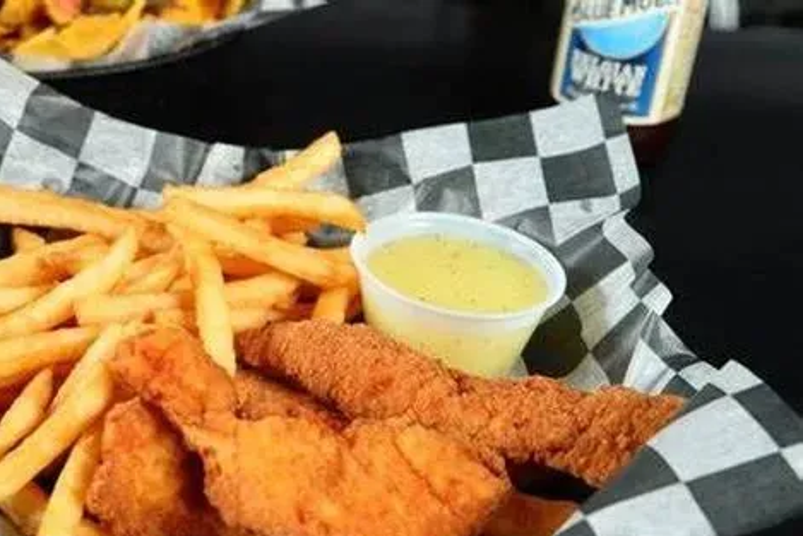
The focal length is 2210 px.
Depth estimate for the honey mustard dipping sauce seen at column 456, row 288, please. I need it in centimetres. ~68.7 cm
What's farther from the viewpoint: the spot at pixel column 122, row 425 or the golden french fry seen at column 38, row 211? The golden french fry seen at column 38, row 211
Estimate how far the golden french fry seen at column 38, row 211 lies from the plastic sauce cup seen at column 447, row 324 in the physical scene. I need it in centimetres. ~13.3 cm
Check whether the fried chicken strip seen at column 461, row 399 lies at a greater depth than the spot at pixel column 754, row 131. Reply YES or NO. NO
How far is the plastic sauce cup seen at column 447, row 324 from me, looking through this camera? I need it in centimetres. ~66.7 cm
How far away does the spot at pixel column 536, row 271 sit from the point where this was shot? I need it in centimetres. ~70.1 cm
Checking: how far is the fried chicken strip seen at column 461, row 399 from the honey mustard dipping sauce seen at column 456, row 288? I need it in centimetres. ~7.7 cm
